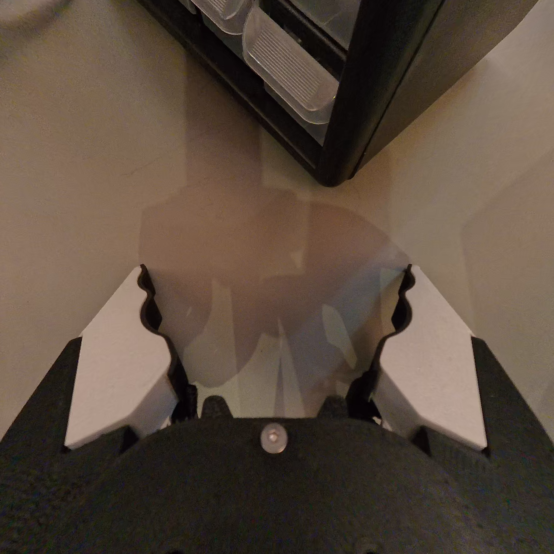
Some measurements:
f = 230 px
Query: The spot at pixel x=26, y=334 vs the spot at pixel x=305, y=533: is the first one farther from the camera?
Result: yes
Query: Could you work out the distance between the spot at pixel x=305, y=533 and the spot at pixel x=26, y=334?
Result: 18.0cm
Query: depth from camera for the spot at pixel x=533, y=333
Result: 13.4cm
Query: At what distance from the camera does the spot at pixel x=55, y=153 appear?
Result: 15.4cm
Query: Quick check: how far is the spot at pixel x=501, y=168 from the spot at pixel x=533, y=333?
Result: 10.4cm
Query: distance from camera to the spot at pixel x=552, y=251?
Result: 14.1cm
